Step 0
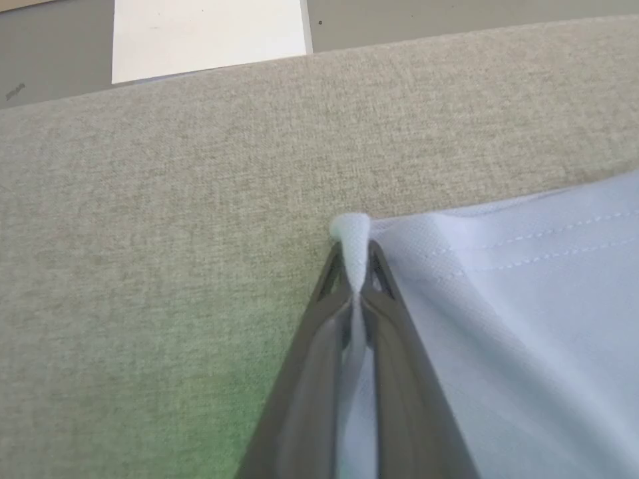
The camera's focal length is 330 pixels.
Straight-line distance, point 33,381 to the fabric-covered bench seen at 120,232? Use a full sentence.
As the crow flies, point 33,381 to the fabric-covered bench seen at 120,232 is 56 millimeters.

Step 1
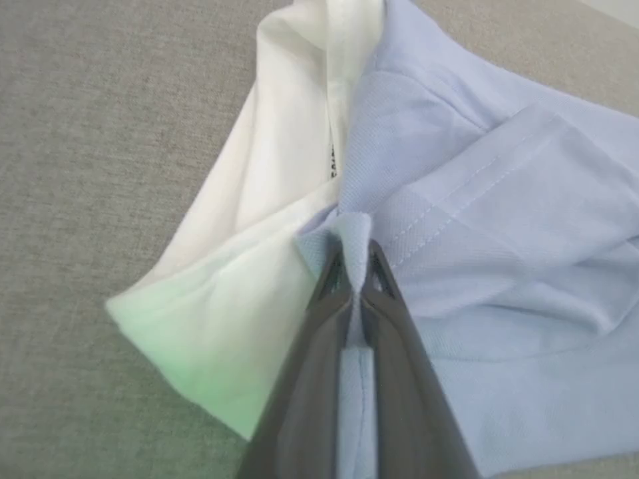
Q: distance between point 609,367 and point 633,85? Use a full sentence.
In the real scene, point 609,367 and point 633,85 are separated by 252 millimeters, point to point.

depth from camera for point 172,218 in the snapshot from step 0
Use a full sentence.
Along the camera's viewing axis, point 172,218 in the snapshot from step 0 is 118 millimeters out.

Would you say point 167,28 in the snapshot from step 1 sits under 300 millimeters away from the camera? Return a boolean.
True

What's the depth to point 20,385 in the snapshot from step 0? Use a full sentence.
The estimated depth of point 20,385 in the snapshot from step 0 from the camera is 112 millimeters.

